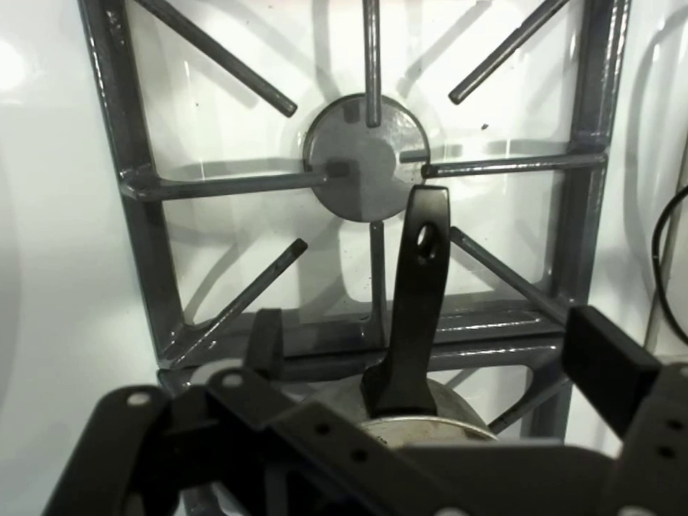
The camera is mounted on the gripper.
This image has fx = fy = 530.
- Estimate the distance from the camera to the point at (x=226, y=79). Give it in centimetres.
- 28.6 cm
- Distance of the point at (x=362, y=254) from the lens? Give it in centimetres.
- 33.0 cm
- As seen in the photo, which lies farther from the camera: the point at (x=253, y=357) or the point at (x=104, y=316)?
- the point at (x=104, y=316)
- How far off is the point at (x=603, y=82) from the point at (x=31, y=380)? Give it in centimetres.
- 36.7 cm
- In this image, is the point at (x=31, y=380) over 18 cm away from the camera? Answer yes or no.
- yes
